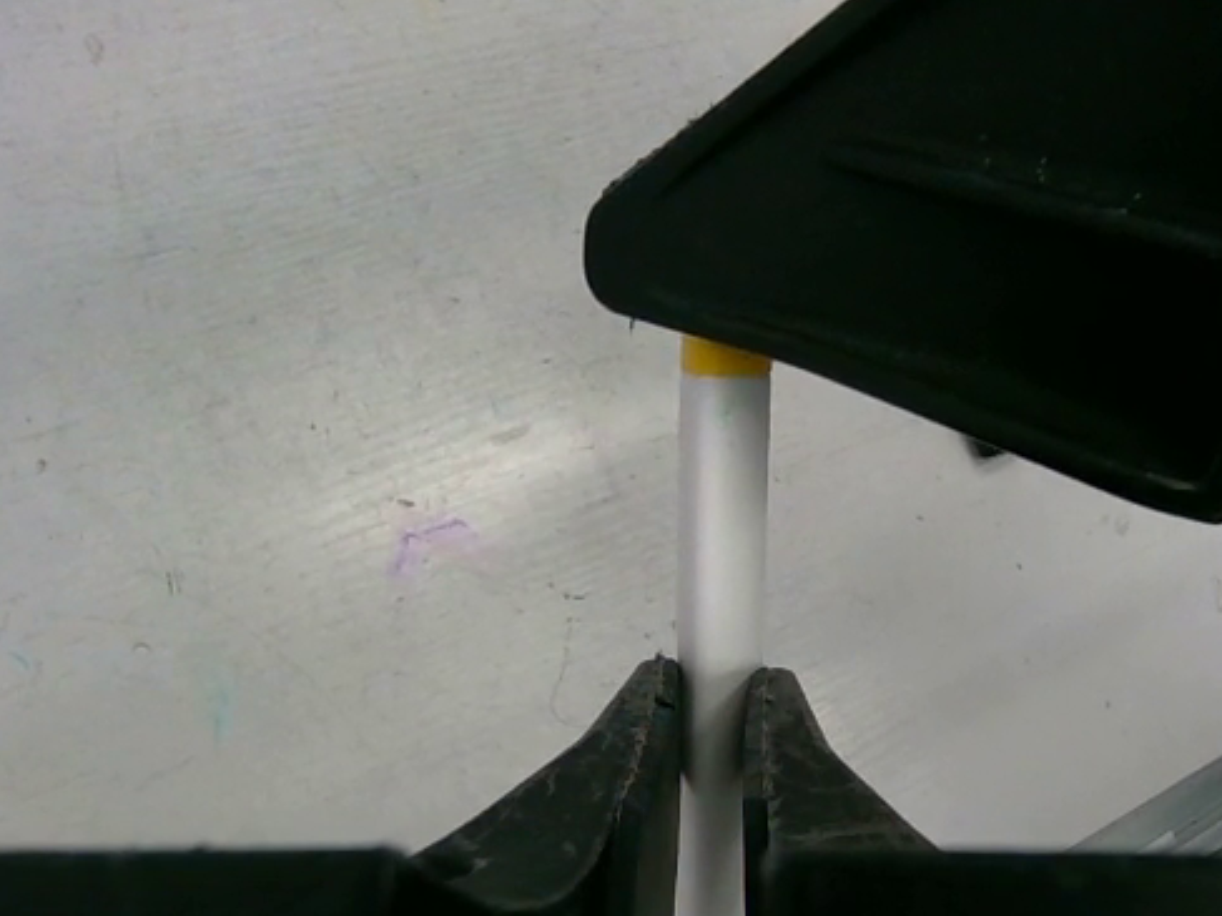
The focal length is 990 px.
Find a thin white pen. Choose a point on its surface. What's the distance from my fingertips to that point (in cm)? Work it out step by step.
Where the fingertips would meet: pixel (721, 690), depth ≈ 14.9 cm
Thin white pen: pixel (721, 535), depth ≈ 13.2 cm
Ahead = object depth − fingertip depth = 13.2 − 14.9 = -1.7 cm
Right of the fingertips ≈ 0.1 cm
Down from the fingertips ≈ -2.3 cm
Total distance = √(ahead² + right² + down²) = √((-1.7)² + 0.1² + (-2.3)²) = 2.9 cm
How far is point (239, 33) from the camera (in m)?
0.286
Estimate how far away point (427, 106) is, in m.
0.302
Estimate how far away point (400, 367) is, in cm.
29.6
